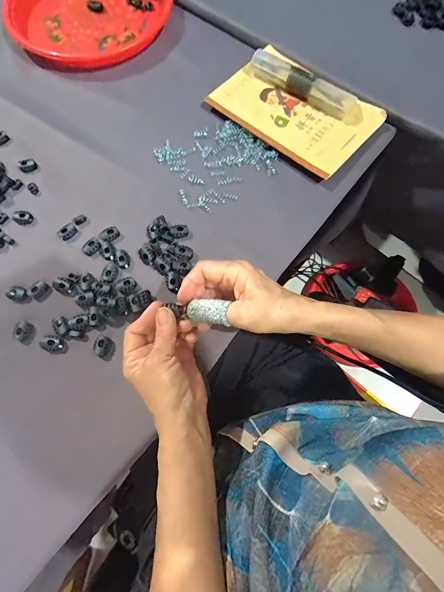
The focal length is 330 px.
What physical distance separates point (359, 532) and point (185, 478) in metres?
0.13

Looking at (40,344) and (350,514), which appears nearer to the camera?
(350,514)

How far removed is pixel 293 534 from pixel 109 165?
0.45 metres

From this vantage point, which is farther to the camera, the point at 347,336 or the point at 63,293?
the point at 63,293

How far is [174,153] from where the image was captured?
0.44 meters

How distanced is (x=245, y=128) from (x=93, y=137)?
0.21 metres

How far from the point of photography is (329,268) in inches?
29.73

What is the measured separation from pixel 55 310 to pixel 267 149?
33.6 cm

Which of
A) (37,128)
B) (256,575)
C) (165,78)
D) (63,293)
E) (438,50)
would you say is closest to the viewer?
(256,575)

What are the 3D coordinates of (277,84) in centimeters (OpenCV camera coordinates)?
(7.8, -29.9, 46.0)

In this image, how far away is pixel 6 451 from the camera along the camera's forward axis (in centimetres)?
31.3

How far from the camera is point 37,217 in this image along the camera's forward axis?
40.9cm

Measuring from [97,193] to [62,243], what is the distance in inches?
3.16

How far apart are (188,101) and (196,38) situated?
0.446 feet

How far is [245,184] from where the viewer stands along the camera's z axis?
420 millimetres

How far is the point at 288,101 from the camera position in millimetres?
460

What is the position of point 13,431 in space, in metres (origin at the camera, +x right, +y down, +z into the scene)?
(-0.203, 0.132, 0.318)

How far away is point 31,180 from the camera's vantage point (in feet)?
1.40

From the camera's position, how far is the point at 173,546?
0.25 metres

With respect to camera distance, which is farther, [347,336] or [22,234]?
[22,234]

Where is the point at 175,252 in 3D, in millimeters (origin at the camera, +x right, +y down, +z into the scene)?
(-55, -51, 386)

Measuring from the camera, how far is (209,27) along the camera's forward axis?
1.721ft

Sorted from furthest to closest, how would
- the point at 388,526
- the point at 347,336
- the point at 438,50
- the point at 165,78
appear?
the point at 438,50, the point at 165,78, the point at 347,336, the point at 388,526
